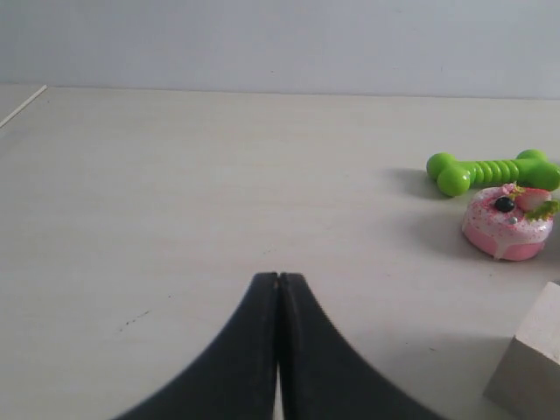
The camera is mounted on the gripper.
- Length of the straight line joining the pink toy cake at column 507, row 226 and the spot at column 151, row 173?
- The distance is about 35.5 cm.
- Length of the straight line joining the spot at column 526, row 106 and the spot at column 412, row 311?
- The distance is about 46.4 cm.
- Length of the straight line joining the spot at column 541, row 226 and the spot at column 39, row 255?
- The distance is about 42.4 cm.
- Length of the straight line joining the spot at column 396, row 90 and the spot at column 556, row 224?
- The distance is about 32.4 cm.
